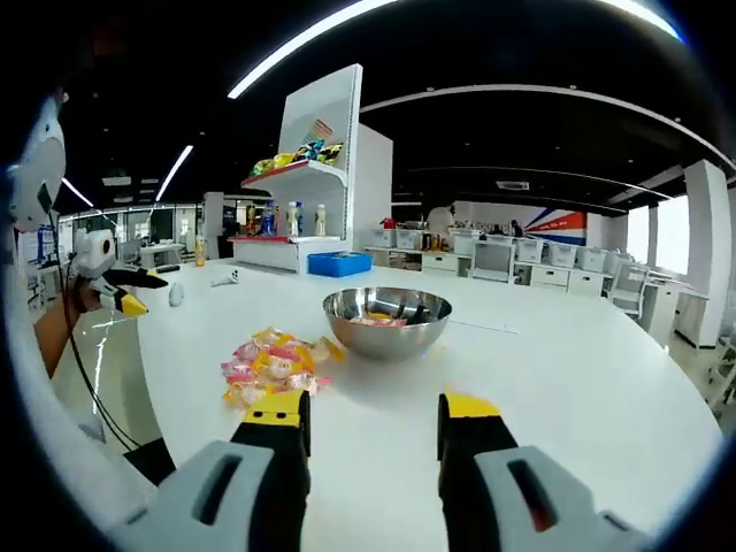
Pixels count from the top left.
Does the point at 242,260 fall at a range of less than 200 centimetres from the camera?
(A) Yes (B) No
A
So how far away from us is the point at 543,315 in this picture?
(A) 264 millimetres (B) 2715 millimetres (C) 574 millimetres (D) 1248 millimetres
C
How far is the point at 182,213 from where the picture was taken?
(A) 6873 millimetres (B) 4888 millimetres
B
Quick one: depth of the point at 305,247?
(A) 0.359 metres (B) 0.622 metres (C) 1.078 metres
C
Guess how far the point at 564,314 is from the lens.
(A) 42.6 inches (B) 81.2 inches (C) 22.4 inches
C
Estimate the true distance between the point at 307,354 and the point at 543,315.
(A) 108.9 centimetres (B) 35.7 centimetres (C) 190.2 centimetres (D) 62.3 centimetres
D
